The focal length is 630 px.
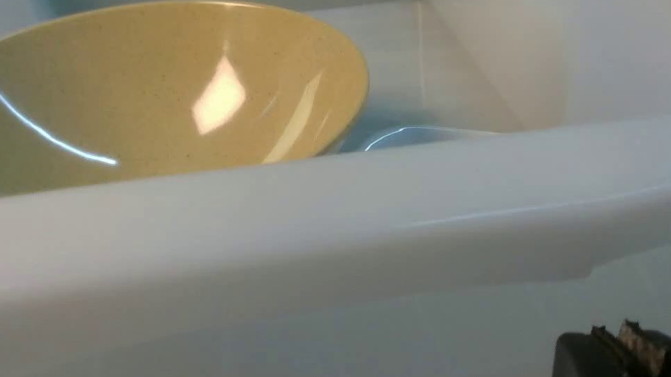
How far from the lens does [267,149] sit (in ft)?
1.30

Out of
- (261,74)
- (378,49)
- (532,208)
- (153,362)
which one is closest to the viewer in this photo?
(532,208)

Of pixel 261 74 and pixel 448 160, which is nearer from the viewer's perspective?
pixel 448 160

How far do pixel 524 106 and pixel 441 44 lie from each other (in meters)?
0.14

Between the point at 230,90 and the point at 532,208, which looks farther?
the point at 230,90

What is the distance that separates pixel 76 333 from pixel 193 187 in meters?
0.04

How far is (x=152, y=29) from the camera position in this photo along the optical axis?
0.41 meters

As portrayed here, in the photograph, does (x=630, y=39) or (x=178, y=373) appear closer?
(x=178, y=373)

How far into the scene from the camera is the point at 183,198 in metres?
0.15

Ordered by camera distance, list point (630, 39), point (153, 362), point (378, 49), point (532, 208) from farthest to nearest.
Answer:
point (378, 49) > point (630, 39) > point (153, 362) > point (532, 208)

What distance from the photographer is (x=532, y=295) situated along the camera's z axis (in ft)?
0.64

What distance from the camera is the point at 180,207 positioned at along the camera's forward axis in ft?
0.48

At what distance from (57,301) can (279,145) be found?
265 millimetres

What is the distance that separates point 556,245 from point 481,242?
0.02 meters

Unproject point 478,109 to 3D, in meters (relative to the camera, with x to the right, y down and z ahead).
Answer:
(0.110, -0.061, 0.485)

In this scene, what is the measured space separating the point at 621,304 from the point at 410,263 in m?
0.11

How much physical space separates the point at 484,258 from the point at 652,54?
0.22 metres

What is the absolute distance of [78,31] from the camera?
38.8cm

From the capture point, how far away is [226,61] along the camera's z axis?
1.356ft

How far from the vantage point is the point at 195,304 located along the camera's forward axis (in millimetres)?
137

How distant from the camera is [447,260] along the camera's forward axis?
0.471 ft

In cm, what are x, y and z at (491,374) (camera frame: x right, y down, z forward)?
(5.8, 7.0, 23.0)

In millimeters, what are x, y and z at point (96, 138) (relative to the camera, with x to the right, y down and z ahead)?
(-141, -29, 384)
